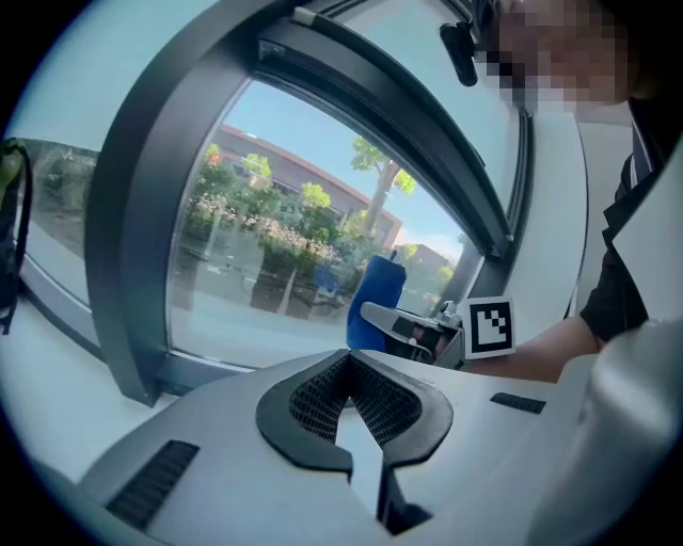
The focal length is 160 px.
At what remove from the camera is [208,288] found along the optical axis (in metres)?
0.268

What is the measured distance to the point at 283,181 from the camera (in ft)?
0.863

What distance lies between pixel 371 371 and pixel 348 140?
0.372 m

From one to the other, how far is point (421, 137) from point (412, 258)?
309 mm

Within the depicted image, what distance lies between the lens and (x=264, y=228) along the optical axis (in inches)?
11.03

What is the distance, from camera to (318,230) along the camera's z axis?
32.5 cm

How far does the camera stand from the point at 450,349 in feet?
0.475

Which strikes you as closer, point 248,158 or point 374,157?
point 248,158

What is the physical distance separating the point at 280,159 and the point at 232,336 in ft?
1.300

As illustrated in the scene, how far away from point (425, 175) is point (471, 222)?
0.798 feet

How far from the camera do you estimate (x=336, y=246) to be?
1.157 ft

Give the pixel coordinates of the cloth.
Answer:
[376, 298]

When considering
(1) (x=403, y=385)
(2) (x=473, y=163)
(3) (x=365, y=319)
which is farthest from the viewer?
(2) (x=473, y=163)

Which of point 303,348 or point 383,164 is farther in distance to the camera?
point 303,348

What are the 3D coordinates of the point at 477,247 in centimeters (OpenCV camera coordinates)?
(52.6, -9.4, 54.1)

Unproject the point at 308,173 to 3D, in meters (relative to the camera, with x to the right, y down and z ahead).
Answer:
(-0.071, -0.186, 0.274)

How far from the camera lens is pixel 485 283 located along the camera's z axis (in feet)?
1.758

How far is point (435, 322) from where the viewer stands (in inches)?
6.75
